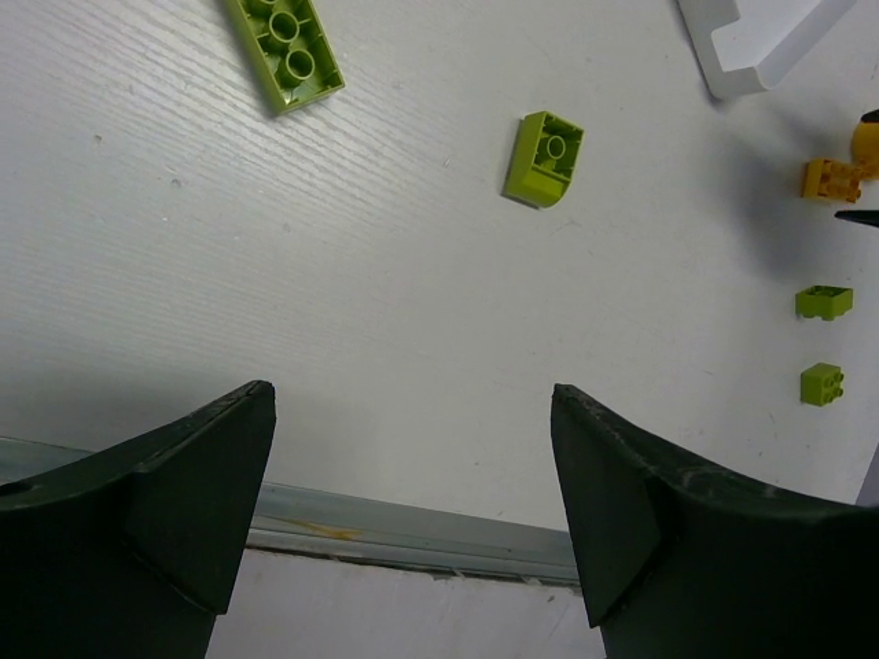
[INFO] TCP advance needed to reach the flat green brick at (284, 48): 174 millimeters.
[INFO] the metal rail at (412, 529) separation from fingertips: 227 millimeters.
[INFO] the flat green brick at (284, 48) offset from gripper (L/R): Left by 62 millimeters.
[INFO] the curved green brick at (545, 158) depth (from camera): 316 millimeters.
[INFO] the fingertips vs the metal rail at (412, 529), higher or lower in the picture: Higher.
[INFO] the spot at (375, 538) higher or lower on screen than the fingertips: Lower.
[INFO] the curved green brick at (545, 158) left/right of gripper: Right.
